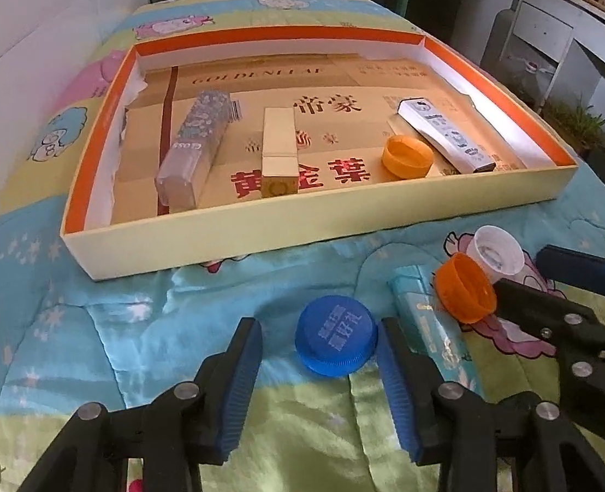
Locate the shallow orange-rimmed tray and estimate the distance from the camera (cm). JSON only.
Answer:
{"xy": [324, 235], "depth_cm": 14.9}

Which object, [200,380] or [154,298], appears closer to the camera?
[200,380]

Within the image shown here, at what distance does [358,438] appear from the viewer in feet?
0.34

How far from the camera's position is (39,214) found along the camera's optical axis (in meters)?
0.15

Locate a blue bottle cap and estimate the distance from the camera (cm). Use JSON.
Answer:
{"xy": [336, 342], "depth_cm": 11.3}

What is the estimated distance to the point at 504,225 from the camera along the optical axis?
170 mm

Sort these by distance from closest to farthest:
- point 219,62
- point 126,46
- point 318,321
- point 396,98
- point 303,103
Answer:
point 318,321
point 303,103
point 396,98
point 219,62
point 126,46

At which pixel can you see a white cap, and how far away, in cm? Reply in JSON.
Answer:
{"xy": [498, 249], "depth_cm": 15.4}

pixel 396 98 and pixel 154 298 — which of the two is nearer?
pixel 154 298

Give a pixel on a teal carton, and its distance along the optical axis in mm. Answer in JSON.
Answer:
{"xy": [432, 328], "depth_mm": 120}

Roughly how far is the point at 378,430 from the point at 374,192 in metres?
0.09

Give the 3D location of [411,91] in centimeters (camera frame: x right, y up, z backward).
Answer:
(9.1, 13.1, -25.1)

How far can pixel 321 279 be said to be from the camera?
14.1cm

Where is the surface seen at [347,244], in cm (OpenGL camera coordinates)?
(2.1, 0.1, -15.2)

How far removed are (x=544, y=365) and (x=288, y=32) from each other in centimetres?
32.1

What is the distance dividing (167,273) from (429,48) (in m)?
0.33

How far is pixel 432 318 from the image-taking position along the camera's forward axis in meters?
0.12

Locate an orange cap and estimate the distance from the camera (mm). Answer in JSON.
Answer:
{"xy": [465, 290], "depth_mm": 122}

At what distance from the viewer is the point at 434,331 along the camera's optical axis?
0.392 feet

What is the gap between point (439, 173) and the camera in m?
0.19

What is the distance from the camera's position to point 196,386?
80 mm

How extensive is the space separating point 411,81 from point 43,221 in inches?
12.04
